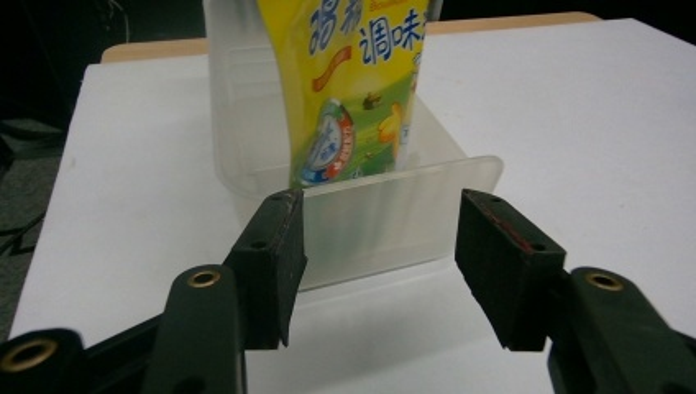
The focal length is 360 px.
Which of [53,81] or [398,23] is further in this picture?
[53,81]

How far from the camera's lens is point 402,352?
0.613ft

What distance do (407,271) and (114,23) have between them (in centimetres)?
170.8

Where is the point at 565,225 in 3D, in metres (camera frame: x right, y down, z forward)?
(0.160, 0.021, 0.257)

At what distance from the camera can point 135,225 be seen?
0.760 feet

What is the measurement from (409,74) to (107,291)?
0.207 m

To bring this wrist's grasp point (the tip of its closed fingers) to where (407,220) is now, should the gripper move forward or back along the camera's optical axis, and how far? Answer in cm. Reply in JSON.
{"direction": "forward", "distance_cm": 6.6}

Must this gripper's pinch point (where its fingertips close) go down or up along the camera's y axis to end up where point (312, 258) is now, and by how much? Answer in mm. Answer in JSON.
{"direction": "down", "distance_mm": 25}

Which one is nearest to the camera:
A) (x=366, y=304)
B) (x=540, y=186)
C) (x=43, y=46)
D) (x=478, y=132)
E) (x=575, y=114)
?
(x=366, y=304)

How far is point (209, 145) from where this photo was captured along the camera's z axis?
29.2 centimetres

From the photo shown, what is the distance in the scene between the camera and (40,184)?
107.8 cm

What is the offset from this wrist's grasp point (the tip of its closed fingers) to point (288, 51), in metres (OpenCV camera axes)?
(-0.030, -0.056, 0.008)

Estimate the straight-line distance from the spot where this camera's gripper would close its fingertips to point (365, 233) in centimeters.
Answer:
6.5

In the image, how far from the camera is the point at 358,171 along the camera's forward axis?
0.192m

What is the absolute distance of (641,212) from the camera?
0.891 feet

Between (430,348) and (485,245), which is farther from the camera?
(430,348)

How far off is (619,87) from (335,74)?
0.416m

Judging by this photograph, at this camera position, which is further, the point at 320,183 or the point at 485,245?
the point at 320,183

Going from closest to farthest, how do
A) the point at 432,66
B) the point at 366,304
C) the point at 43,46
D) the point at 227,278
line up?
the point at 227,278
the point at 366,304
the point at 432,66
the point at 43,46

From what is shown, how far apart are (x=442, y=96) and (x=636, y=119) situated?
0.665 ft

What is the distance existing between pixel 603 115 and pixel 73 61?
55.96 inches

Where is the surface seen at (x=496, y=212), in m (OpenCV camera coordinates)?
(0.038, 0.004, 0.089)

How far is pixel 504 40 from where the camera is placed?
487 mm

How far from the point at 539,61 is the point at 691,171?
0.211 meters

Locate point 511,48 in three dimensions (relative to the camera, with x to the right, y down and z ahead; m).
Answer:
(0.219, -0.196, 0.468)

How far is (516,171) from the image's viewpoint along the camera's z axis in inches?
11.60

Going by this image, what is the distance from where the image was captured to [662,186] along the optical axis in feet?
0.969
